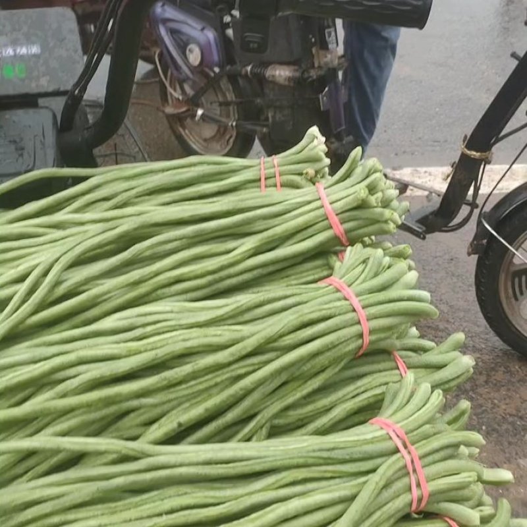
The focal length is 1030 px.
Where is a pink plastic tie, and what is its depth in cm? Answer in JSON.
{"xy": [414, 460], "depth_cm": 85.8}
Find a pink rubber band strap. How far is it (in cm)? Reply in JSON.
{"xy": [403, 453], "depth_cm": 85.7}
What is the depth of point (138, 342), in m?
0.880
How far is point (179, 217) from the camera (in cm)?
94.8
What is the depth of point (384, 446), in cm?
85.8
